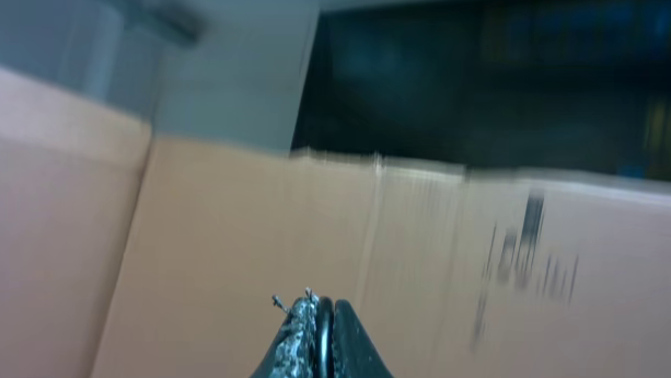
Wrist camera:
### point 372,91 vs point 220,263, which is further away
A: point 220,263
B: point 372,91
B

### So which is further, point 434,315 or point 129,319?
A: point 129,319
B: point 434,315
A

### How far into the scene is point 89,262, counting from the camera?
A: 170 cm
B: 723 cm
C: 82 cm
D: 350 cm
C

